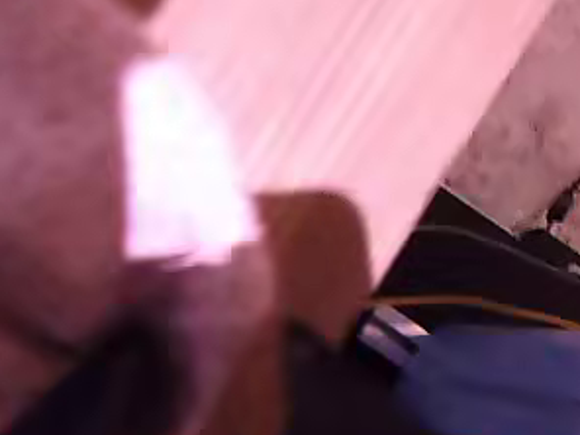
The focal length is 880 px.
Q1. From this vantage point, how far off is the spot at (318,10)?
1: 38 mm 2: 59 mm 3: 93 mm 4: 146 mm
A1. 4

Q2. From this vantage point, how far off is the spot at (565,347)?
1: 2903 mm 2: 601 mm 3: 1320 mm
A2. 2

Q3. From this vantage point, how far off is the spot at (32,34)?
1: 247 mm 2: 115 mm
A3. 2

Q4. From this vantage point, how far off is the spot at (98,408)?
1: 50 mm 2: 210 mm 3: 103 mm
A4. 3

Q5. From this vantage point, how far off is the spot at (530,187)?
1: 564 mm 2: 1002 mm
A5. 2

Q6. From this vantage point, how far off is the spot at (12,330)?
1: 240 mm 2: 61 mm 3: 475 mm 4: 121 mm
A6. 4

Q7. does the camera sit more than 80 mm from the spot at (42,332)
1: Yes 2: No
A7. 1

